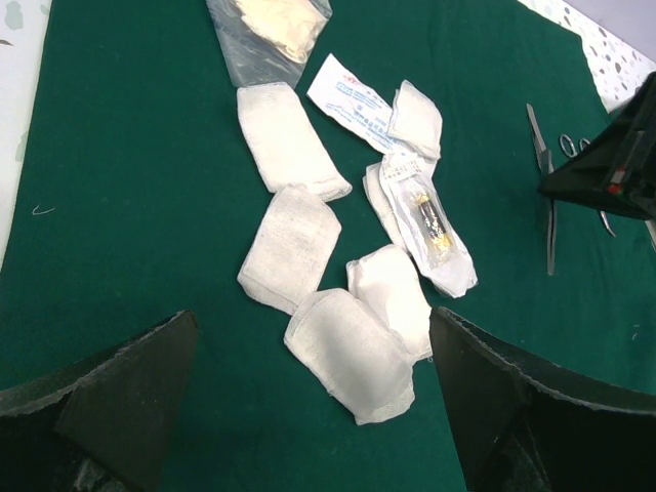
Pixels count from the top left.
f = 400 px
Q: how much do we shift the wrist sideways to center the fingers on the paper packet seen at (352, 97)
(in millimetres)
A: That's 23 mm right.
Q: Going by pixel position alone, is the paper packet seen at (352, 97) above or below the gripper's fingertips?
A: In the frame, the paper packet seen at (352, 97) is above the gripper's fingertips.
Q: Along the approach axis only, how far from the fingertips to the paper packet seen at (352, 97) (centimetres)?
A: I'd say 20.2 cm.
